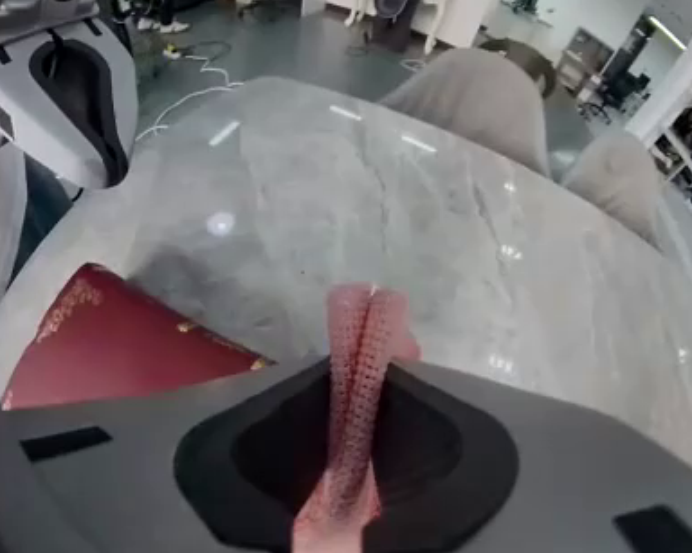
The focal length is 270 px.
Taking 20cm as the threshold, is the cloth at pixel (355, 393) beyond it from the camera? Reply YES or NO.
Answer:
NO
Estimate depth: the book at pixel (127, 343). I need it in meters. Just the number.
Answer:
0.134
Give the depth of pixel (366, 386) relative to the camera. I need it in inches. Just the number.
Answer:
3.6
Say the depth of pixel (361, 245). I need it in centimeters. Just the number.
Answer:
23.8
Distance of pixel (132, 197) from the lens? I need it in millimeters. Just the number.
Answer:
214
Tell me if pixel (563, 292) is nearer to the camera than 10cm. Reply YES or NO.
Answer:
NO
